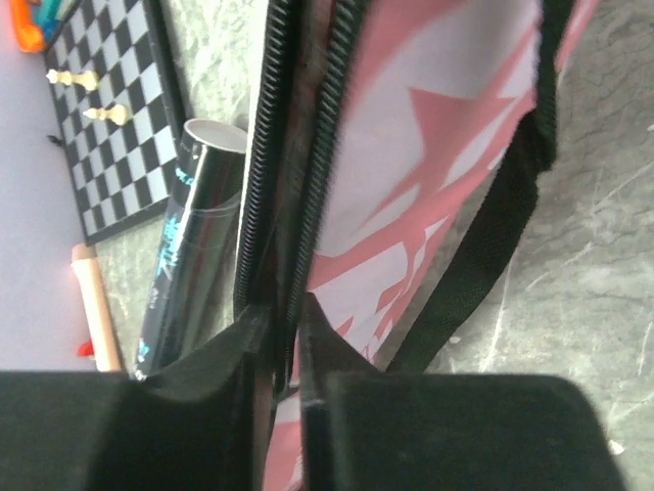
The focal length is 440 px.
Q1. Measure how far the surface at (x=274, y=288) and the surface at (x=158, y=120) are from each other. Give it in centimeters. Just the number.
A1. 42.8

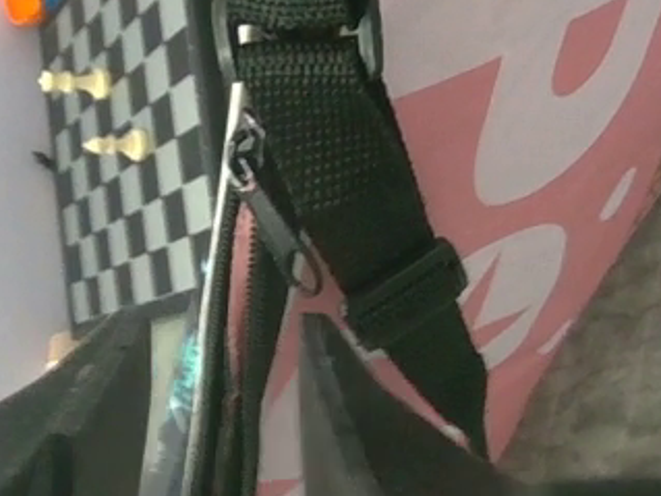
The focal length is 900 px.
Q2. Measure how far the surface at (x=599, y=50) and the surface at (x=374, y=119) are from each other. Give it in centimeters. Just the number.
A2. 8.0

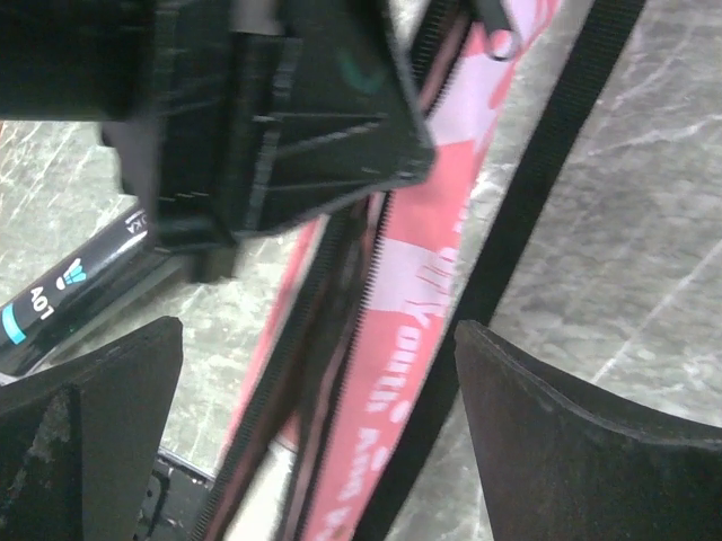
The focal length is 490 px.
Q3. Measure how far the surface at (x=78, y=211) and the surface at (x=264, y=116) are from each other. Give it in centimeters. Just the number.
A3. 46.7

